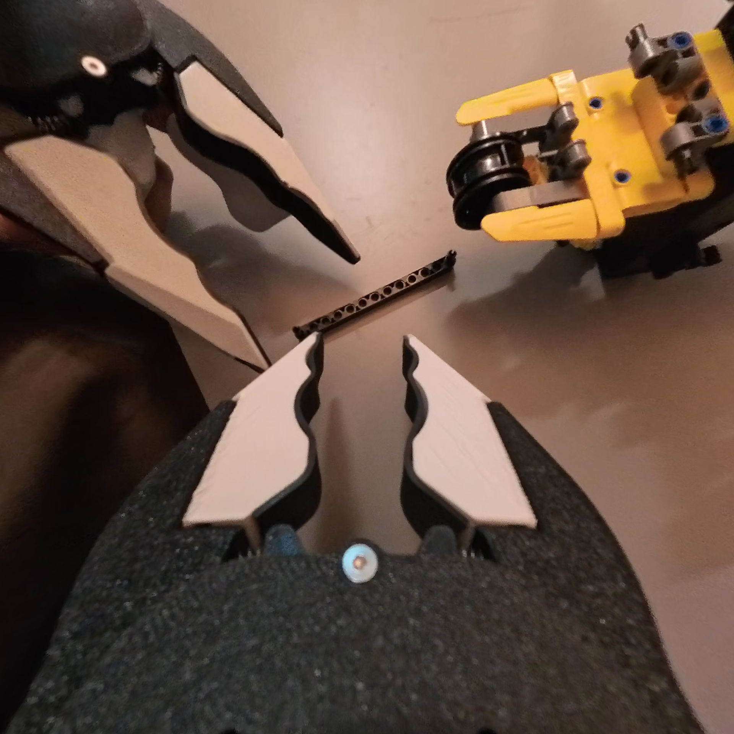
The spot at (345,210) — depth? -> About 19.8 cm from the camera.
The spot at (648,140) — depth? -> About 11.1 cm from the camera.
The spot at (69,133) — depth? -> About 10.6 cm from the camera.
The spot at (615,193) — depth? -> About 11.0 cm from the camera.
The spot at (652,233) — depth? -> About 14.2 cm from the camera.
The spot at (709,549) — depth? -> About 15.5 cm from the camera.
